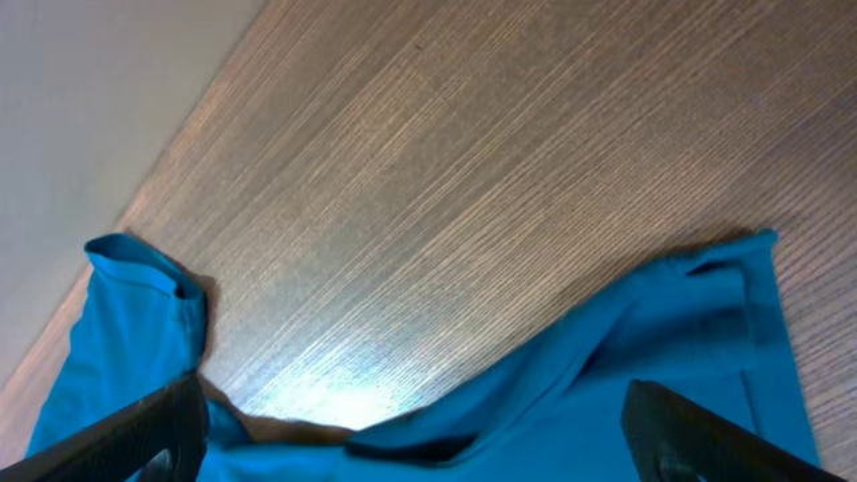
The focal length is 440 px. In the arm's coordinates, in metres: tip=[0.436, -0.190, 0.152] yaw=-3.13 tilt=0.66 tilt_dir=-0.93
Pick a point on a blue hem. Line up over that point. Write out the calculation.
Blue hem: at (643, 362)
Going straight down, the gripper lands at: (545, 327)
Offset right in the picture ≈ 0.049 m
Offset up in the picture ≈ -0.015 m
Picture right, in the arm's axes = (cos(yaw), sin(yaw)) = (cos(-3.13), sin(-3.13)) = (-1.000, -0.012)
Picture up, in the arm's axes = (-sin(yaw), cos(yaw)) = (0.012, -1.000)
Move = offset right × picture right + offset up × picture up = 0.049 × (-1.000, -0.012) + (-0.015) × (0.012, -1.000) = (-0.049, 0.014) m
Target = tip + move = (0.436, -0.190) + (-0.049, 0.014) = (0.387, -0.176) m
Distance to move = √((-0.049)² + 0.014²) = 0.051 m
Lined up before the move (within 0.02 m)? 0.051 ≥ 0.02, so no
